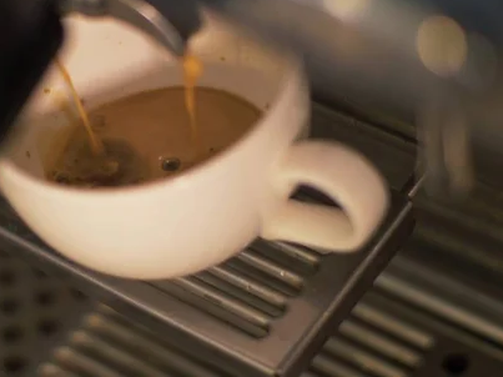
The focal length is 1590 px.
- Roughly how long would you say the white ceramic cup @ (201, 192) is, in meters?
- Somewhere around 0.11 m.
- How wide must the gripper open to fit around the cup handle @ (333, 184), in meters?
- roughly 0.03 m
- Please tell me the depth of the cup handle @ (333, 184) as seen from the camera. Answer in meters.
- The cup handle @ (333, 184) sits about 0.44 m away.
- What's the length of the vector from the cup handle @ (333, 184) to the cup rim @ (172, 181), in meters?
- roughly 0.05 m
